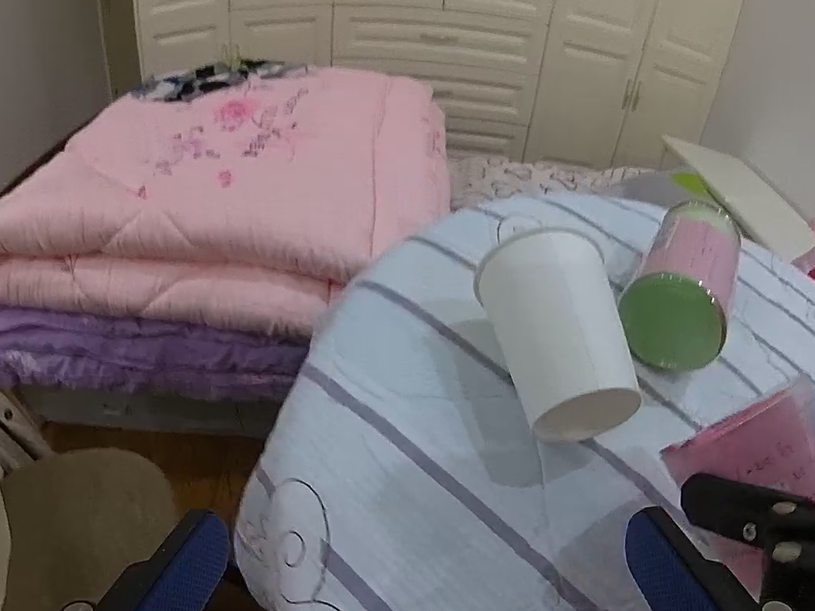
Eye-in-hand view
**Consider two statements: the green lid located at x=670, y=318 is to the right of the white paper cup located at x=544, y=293, and the green lid is to the left of the white paper cup. Which statement holds, the first claim or the second claim?**
the first claim

**Pushing the green lid from its left side in the image, would it travel toward the edge or the middle of the photo?**
the edge

